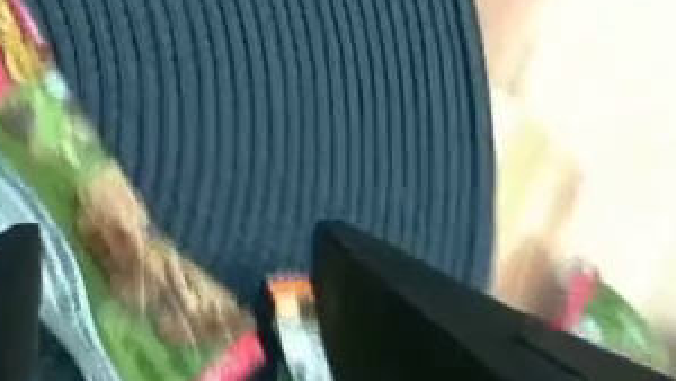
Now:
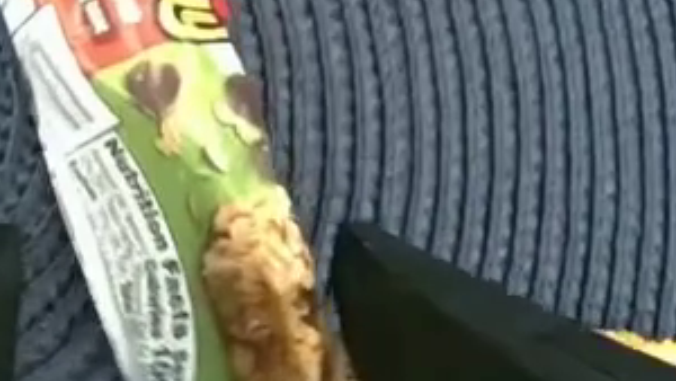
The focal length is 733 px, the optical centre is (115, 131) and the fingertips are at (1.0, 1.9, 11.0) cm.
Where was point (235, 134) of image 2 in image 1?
[76, 139]
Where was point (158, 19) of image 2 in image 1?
[7, 72]
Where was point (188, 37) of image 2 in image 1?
[28, 79]
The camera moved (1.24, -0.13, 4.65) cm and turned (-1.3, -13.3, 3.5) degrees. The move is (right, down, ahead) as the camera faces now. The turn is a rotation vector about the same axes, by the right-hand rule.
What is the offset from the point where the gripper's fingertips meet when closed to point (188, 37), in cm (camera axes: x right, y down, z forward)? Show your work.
Match in image 1: (28, 79)
Lens distortion: small
Corrected for the turn = (28, 79) rotated by (1.3, 13.3, -3.5) degrees = (195, 62)
Shift in y = 62 - 37 = 25 px
Pixels from centre = 62 - 131 = -69 px
Depth = (focal length × move down - pixels from centre × move ahead) / shift = (733 × (-0.13) - (-69) × 4.65) / 25 = (-95.29 - (-320.85)) / 25 = 225.56 / 25 = 9.0 cm
Right of the camera = (x - centre x) × depth / focal length = (188 - 115) × 9.0 / 733 = 0.9 cm
Down from the camera = (y - centre y) × depth / focal length = (37 - 131) × 9.0 / 733 = -1.2 cm
Offset = (right, down, depth) - fingertips = (0.9, -1.2, 9.0) - (1.0, 1.9, 11.0) = (-0.1, -3.1, -2.0) cm
Between the fingers? no
